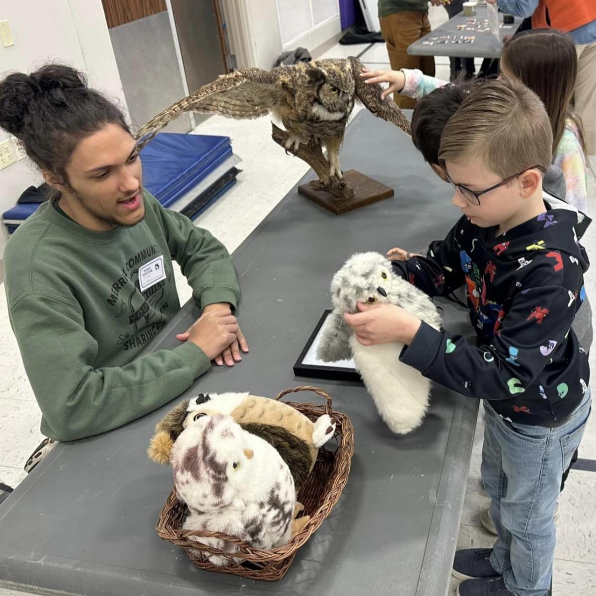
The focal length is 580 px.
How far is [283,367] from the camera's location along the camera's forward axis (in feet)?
3.98

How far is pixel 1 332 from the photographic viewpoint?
8.67ft

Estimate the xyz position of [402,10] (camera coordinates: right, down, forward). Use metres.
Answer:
(0.69, -1.92, 3.86)

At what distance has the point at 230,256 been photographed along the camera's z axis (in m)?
1.61

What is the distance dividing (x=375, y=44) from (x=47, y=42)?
4.58 m

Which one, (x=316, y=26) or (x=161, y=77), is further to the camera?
(x=316, y=26)

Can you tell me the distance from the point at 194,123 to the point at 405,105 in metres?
1.80

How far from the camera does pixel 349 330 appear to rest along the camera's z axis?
3.48 feet

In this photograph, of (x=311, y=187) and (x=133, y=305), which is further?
(x=311, y=187)

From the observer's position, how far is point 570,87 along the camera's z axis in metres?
1.35

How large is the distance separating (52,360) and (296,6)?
19.3 ft

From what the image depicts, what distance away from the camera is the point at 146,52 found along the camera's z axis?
4047mm

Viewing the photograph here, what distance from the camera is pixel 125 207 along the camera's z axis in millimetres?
1216

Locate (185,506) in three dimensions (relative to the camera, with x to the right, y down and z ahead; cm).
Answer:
(-17, 31, 87)

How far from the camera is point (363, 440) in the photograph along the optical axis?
1018 mm

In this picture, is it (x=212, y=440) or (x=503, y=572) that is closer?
(x=212, y=440)

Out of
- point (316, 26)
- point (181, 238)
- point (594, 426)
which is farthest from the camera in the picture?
point (316, 26)

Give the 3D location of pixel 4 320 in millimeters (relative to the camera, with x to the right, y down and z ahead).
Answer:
(-1381, 104, 2721)

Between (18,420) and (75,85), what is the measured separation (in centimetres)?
144

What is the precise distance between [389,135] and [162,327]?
1363 millimetres

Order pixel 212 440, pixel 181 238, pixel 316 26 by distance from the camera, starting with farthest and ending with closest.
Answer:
pixel 316 26 → pixel 181 238 → pixel 212 440

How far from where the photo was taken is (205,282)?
4.70ft

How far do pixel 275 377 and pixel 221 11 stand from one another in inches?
179
